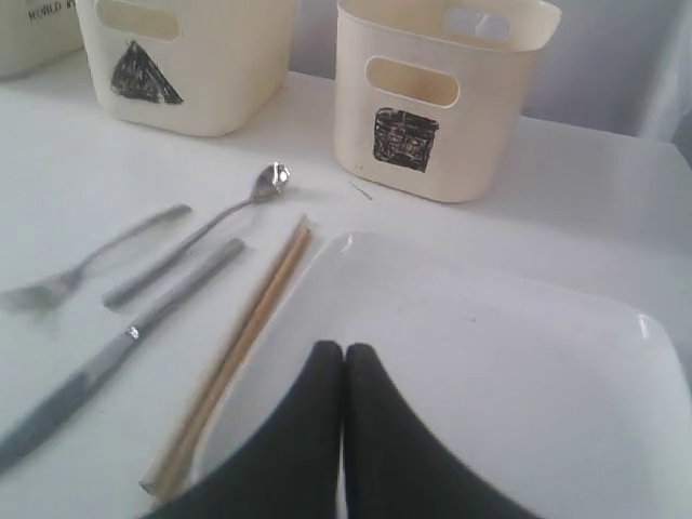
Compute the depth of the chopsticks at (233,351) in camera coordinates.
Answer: I'd say 33 centimetres.
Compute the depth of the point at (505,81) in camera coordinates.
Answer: I'd say 41 centimetres.
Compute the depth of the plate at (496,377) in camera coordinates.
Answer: I'd say 33 centimetres.
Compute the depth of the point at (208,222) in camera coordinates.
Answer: I'd say 44 centimetres.
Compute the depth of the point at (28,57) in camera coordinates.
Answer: I'd say 61 centimetres.
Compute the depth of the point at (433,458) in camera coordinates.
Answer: I'd say 7 centimetres.
